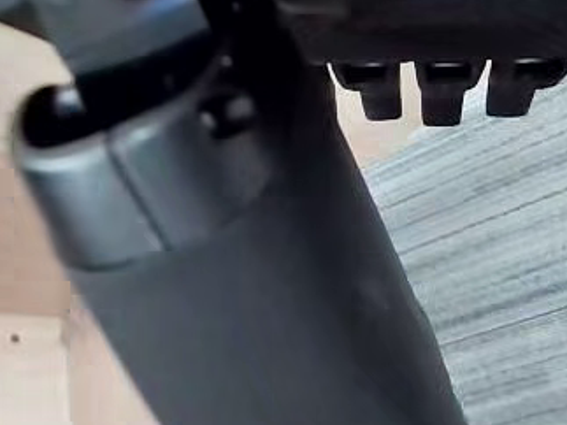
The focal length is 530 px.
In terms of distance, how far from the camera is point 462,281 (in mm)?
609

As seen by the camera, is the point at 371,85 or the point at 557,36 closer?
the point at 557,36

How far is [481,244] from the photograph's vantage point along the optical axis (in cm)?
60.4

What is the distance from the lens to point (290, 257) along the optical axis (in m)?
0.07

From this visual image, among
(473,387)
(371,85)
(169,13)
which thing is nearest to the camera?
(169,13)

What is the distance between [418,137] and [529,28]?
0.63m

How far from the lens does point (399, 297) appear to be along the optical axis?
8.1 centimetres

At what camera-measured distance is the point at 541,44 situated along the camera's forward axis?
0.07m

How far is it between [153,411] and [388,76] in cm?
8.4

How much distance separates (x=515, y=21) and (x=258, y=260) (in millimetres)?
43

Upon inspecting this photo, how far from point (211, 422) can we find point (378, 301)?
2.6 centimetres

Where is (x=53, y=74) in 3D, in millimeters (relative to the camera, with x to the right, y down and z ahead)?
(-144, -88, 358)

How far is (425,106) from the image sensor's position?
0.13 metres

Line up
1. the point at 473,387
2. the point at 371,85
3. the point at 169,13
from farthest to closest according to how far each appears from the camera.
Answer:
the point at 473,387 → the point at 371,85 → the point at 169,13

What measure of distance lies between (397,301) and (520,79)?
0.219ft

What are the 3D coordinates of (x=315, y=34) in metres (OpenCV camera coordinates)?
(0.004, -0.024, 0.070)

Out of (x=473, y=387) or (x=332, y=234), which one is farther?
(x=473, y=387)

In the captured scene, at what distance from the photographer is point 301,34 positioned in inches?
2.75

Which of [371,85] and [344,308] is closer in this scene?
[344,308]

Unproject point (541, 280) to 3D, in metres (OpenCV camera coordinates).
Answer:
(0.285, 0.076, 0.561)

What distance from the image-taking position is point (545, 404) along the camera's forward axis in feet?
1.78

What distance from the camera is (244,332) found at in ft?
0.21
